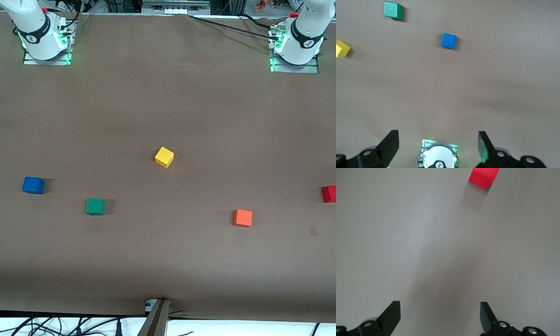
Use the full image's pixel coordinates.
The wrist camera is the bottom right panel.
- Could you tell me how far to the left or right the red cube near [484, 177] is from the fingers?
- Right by 86 millimetres
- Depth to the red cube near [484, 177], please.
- 291 millimetres
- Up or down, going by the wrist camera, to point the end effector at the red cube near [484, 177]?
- Up
